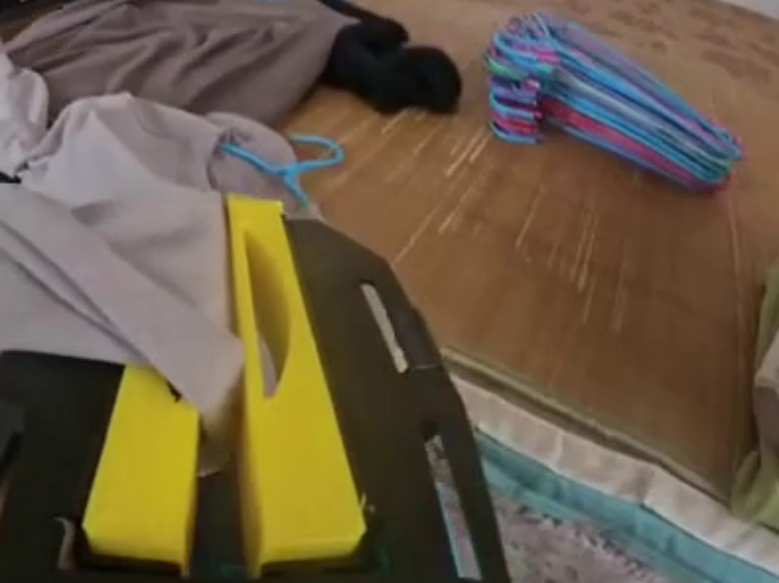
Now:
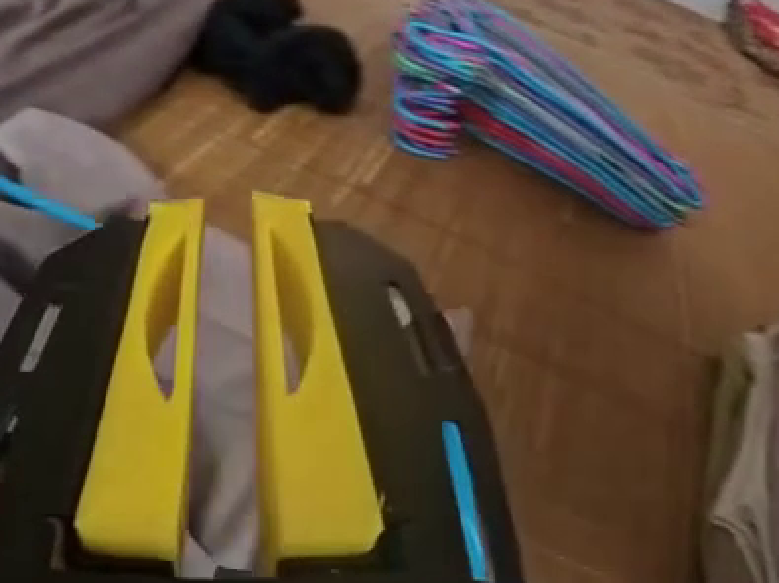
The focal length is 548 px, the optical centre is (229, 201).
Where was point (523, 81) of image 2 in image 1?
[592, 77]
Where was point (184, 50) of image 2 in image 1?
[318, 69]
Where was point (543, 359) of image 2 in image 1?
[615, 278]
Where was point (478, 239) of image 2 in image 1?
[561, 198]
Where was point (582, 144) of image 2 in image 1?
[641, 121]
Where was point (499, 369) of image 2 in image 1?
[581, 282]
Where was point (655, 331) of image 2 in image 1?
[711, 264]
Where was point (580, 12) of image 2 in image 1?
[654, 24]
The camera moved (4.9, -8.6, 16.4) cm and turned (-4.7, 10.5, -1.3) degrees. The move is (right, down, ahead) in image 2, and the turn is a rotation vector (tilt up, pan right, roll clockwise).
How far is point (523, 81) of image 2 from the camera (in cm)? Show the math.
In image 1: (592, 77)
Lens distortion: too large to triangulate
Depth: about 54.7 cm
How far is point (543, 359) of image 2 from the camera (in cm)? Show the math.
In image 1: (615, 278)
Lens distortion: too large to triangulate
Depth: about 40.7 cm
